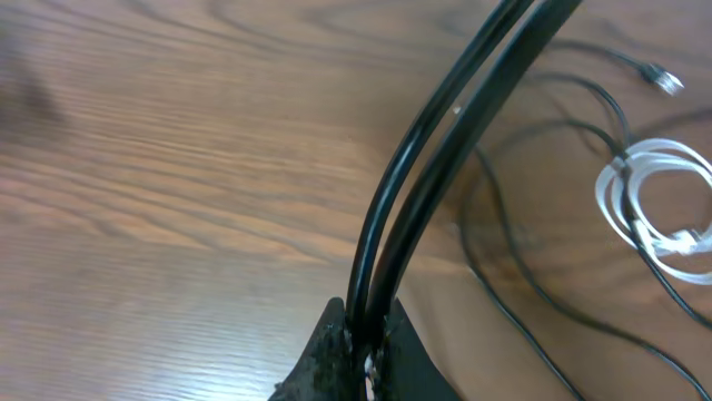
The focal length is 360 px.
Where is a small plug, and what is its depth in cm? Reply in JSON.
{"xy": [656, 76], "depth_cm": 35.9}
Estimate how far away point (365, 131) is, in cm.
33.9
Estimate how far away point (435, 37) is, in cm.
36.5
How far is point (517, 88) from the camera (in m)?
0.355
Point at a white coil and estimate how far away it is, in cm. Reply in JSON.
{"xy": [656, 155], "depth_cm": 34.2}
